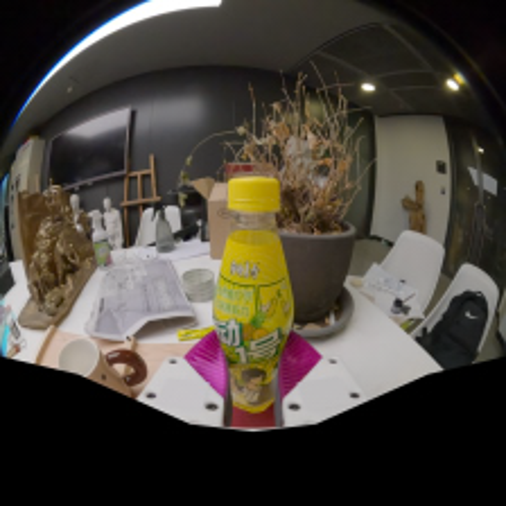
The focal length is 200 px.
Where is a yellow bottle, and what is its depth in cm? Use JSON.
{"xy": [254, 301], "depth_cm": 9.7}
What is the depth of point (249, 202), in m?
0.089
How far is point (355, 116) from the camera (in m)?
2.560
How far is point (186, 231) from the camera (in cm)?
158.1
